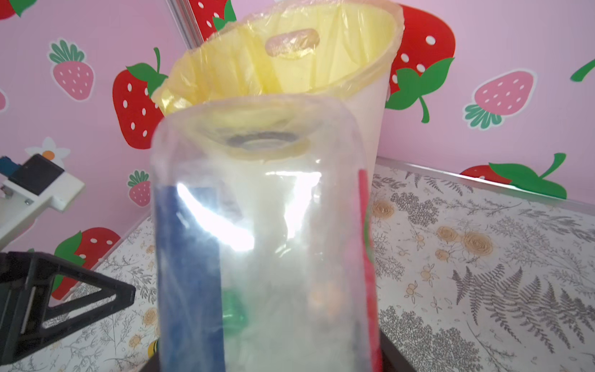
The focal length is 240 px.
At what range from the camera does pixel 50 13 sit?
395 mm

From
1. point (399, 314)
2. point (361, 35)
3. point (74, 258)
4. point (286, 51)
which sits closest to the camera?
point (361, 35)

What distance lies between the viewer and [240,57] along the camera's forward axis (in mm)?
387

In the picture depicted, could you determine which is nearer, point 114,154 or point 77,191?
point 77,191

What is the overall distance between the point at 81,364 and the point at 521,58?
806mm

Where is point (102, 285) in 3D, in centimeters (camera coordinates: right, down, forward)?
(-16.6, 7.9, 19.1)

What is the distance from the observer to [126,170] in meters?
0.565

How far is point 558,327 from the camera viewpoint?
0.324 metres

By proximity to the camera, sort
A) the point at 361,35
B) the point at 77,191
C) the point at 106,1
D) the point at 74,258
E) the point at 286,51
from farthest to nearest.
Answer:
1. the point at 74,258
2. the point at 106,1
3. the point at 286,51
4. the point at 361,35
5. the point at 77,191

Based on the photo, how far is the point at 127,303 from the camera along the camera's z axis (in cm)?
20.2

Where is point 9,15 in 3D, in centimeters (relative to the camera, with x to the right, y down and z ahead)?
(-46.2, -25.6, 35.6)

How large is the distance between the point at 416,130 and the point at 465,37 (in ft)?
0.528

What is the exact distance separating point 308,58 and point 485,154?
0.358 meters

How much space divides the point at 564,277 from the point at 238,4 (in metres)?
0.705

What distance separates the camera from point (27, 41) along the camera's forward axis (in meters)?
0.378

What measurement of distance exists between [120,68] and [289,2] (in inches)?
15.78

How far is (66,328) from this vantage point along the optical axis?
167mm

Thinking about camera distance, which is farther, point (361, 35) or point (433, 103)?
point (433, 103)

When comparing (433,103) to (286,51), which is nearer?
(286,51)

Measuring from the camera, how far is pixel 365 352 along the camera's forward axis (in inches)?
2.79

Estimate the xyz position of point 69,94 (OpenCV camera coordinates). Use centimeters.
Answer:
(-44.6, -16.6, 44.1)

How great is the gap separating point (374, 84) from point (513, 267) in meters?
0.346

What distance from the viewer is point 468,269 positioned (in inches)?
15.12
